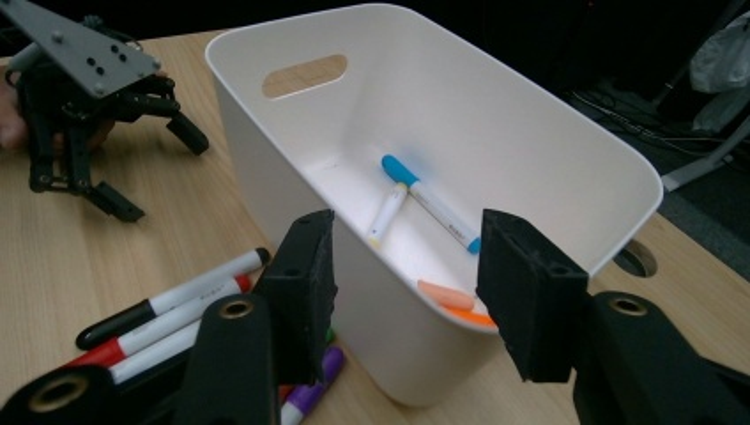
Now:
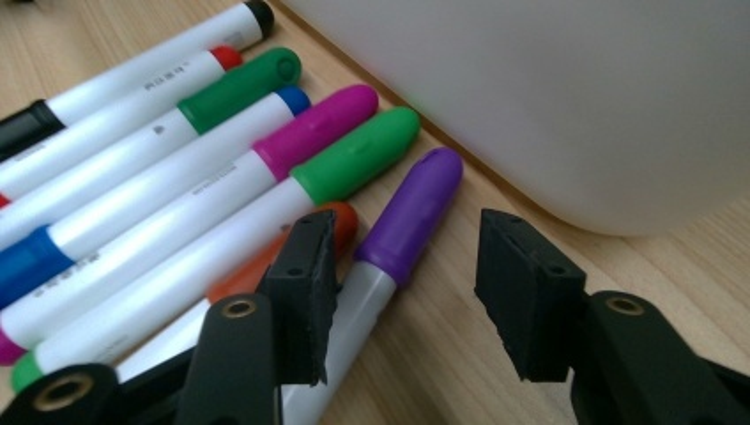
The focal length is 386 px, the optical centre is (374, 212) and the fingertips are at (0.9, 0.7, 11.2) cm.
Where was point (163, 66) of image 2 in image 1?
[210, 286]
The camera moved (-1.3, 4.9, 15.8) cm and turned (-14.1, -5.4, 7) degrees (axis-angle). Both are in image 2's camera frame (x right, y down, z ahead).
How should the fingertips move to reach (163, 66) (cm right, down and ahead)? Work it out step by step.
Match in image 1: (210, 286)
Lens distortion: small
Corrected for the turn = (210, 286) rotated by (14.1, 5.4, -7) degrees = (258, 206)
Shift in y = 206 - 66 = 140 px
Pixels from centre = 206 - 212 = -6 px
Depth = (focal length * move down - pixels from centre * move ahead) / shift = (386 * 4.9 - (-6) * 15.8) / 140 = (1891.4 - (-94.8)) / 140 = 1986.2 / 140 = 14.2 cm
Right of the camera = (x - centre x) * depth / focal length = (163 - 374) * 14.2 / 386 = -7.8 cm
Down from the camera = (y - centre y) * depth / focal length = (66 - 212) * 14.2 / 386 = -5.4 cm
From the fingertips = (right, down, depth) - fingertips = (-7.8, -5.4, 14.2) - (0.9, 0.7, 11.2) = (-8.7, -6.1, 3.0) cm
Would the fingertips close on that exact spot? no
